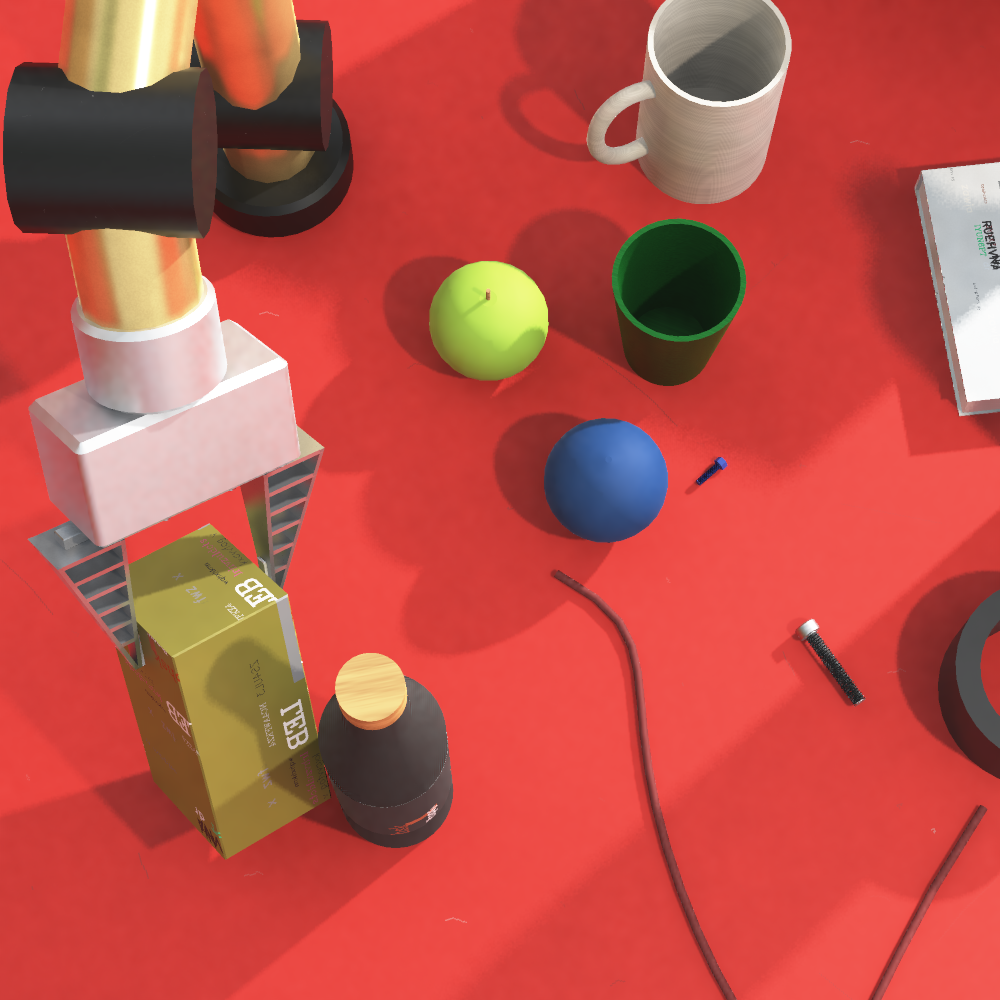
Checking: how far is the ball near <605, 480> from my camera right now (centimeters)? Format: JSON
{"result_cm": 112.5}
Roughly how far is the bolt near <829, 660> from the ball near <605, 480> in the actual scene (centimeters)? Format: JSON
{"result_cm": 15.6}
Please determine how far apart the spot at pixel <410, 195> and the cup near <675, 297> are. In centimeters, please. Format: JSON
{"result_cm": 16.7}
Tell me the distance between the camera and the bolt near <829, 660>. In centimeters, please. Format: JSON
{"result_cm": 115.1}
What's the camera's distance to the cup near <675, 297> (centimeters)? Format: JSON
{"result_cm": 121.3}
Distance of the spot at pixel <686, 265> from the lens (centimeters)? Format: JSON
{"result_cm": 118.1}
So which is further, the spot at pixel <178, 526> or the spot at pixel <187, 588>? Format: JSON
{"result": "spot at pixel <178, 526>"}
